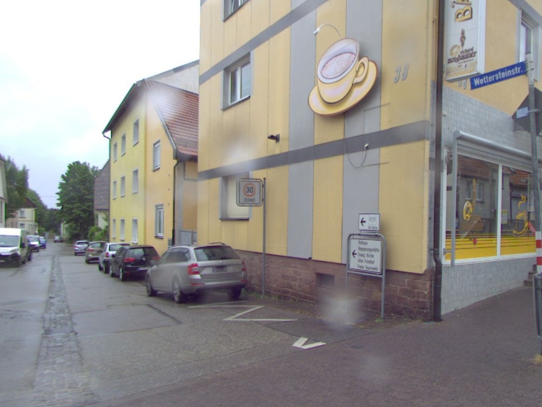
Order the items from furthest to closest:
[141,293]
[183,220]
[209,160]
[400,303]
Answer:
[183,220], [209,160], [141,293], [400,303]

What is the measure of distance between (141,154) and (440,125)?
21.0 meters

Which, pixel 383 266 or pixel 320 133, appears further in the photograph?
pixel 320 133

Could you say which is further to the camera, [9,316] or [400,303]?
[9,316]

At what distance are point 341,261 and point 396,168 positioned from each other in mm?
2196

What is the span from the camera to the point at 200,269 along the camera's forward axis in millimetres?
11225

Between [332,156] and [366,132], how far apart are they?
1126 mm

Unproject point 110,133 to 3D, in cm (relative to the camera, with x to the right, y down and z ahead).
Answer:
(-1319, -549, 3887)

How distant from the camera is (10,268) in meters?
28.5

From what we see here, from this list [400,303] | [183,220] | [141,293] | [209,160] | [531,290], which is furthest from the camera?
[183,220]

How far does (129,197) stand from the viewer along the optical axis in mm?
29712

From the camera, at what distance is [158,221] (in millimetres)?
23318

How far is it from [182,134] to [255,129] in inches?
349

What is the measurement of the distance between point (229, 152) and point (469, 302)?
333 inches

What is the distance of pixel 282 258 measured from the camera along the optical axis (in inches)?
459

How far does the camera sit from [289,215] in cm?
1138

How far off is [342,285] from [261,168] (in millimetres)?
4375

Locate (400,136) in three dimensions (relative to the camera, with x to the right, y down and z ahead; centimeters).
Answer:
(229, -113, 820)

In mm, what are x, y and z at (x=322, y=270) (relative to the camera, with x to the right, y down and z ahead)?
(1134, 1428, 10141)

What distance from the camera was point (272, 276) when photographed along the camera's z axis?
475 inches

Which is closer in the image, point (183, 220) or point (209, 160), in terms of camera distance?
point (209, 160)

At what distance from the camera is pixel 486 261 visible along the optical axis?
29.6ft

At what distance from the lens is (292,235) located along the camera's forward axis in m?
11.2
